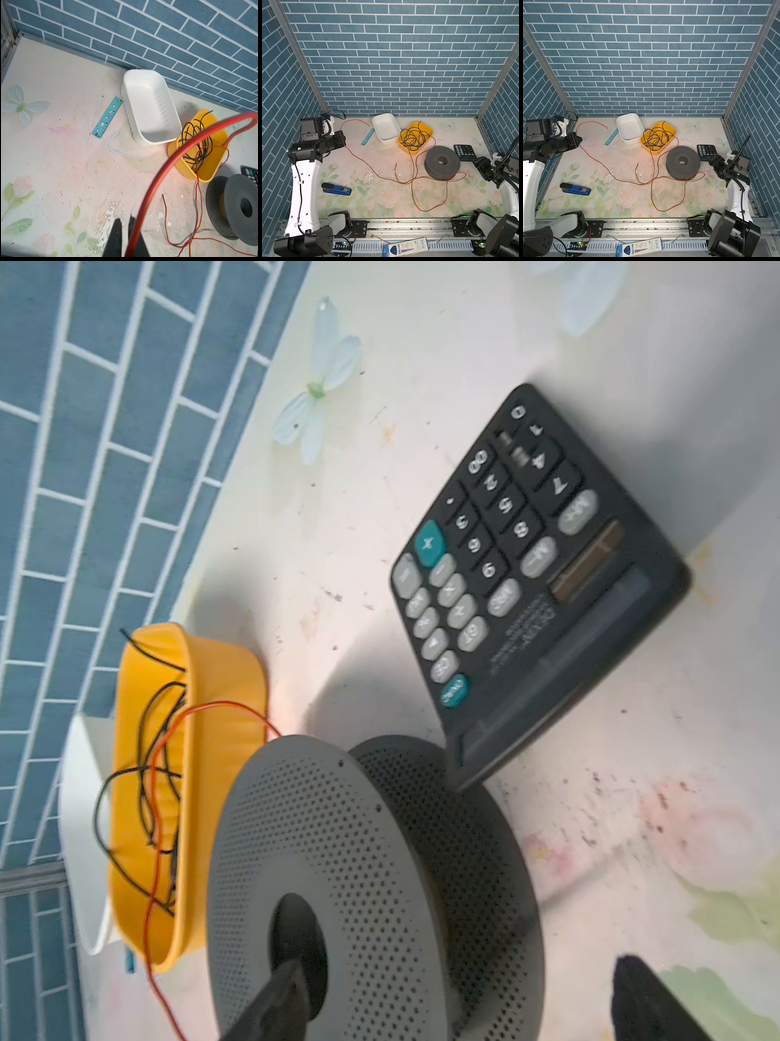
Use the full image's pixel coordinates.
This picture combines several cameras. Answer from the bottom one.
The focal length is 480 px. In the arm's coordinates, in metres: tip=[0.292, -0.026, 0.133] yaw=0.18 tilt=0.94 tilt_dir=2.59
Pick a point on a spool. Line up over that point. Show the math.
Spool: at (364, 854)
Where the gripper would land: (680, 877)
Gap right in the picture ≈ -0.099 m
Gap up in the picture ≈ 0.005 m
Picture right, in the arm's axes = (cos(yaw), sin(yaw)) = (cos(0.18), sin(0.18)) = (0.984, 0.179)
Picture up, in the arm's axes = (-sin(yaw), cos(yaw)) = (-0.179, 0.984)
Move = gap right × picture right + gap up × picture up = -0.099 × (0.984, 0.179) + 0.005 × (-0.179, 0.984) = (-0.098, -0.013) m
Target = tip + move = (0.292, -0.026) + (-0.098, -0.013) = (0.194, -0.039) m
Distance to move = √((-0.098)² + (-0.013)²) = 0.099 m
Lined up already (within 0.02 m)? 0.099 ≥ 0.02, so no
